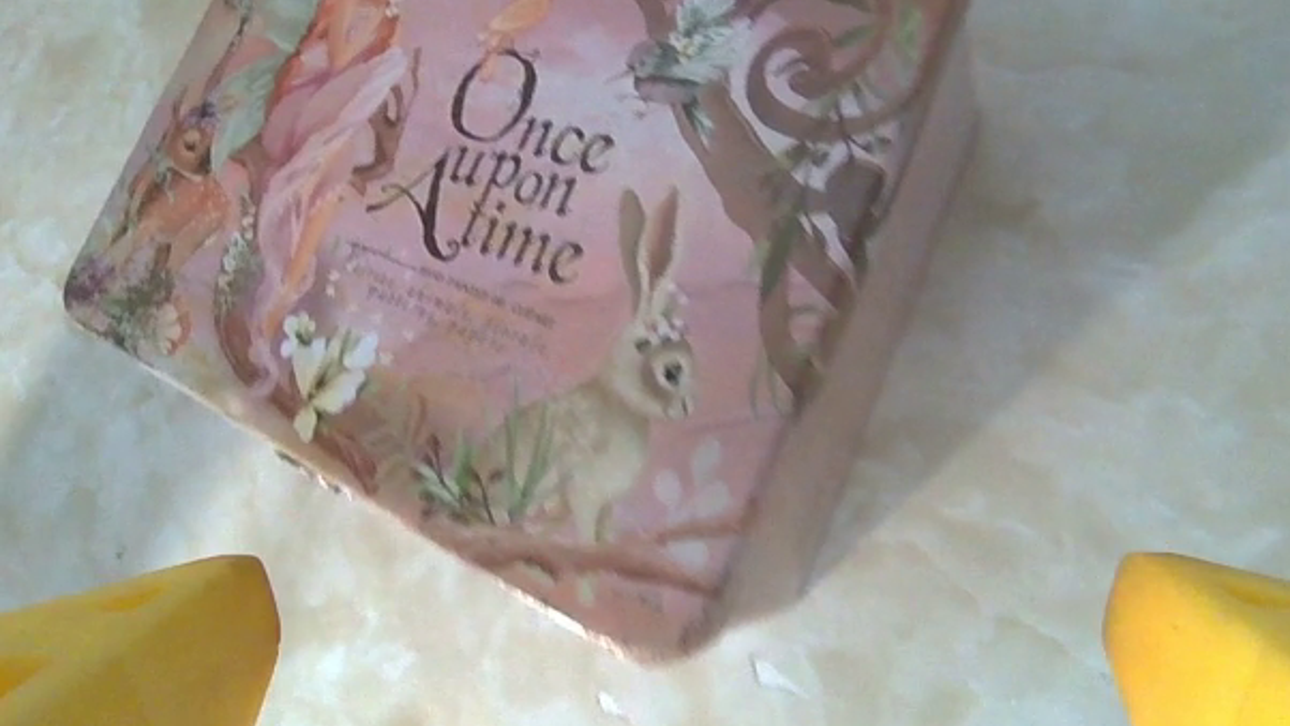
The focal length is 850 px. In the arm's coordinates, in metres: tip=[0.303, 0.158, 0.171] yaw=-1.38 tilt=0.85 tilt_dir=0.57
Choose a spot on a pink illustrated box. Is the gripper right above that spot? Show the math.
Pink illustrated box: at (530, 193)
Where the gripper would land: (911, 576)
Gap right in the image ≈ -0.074 m
Gap up in the image ≈ 0.094 m
Image right, in the arm's axes = (cos(yaw), sin(yaw)) = (cos(-1.38), sin(-1.38)) = (0.190, -0.982)
Image up, in the arm's axes = (-sin(yaw), cos(yaw)) = (0.982, 0.190)
Move = gap right · image right + gap up · image up = -0.074 · (0.190, -0.982) + 0.094 · (0.982, 0.190) = (0.078, 0.091) m
Goal = tip + move = (0.303, 0.158) + (0.078, 0.091) = (0.381, 0.249) m
Distance to move = √(0.078² + 0.091²) = 0.120 m
Lined up (within 0.02 m)? 0.120 ≥ 0.02, so no
